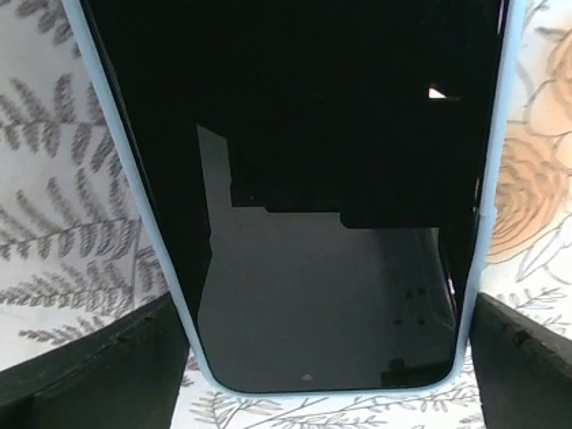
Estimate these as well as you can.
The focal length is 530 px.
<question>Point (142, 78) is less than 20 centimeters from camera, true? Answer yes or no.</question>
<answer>Yes</answer>
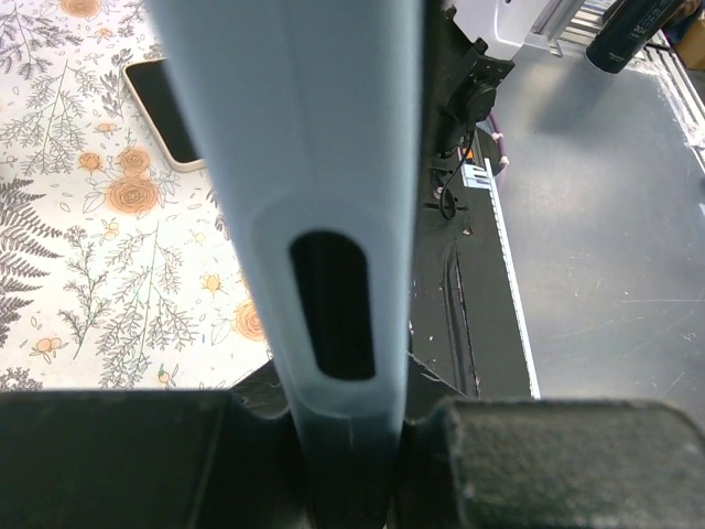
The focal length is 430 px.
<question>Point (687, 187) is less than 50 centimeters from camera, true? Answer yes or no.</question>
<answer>No</answer>
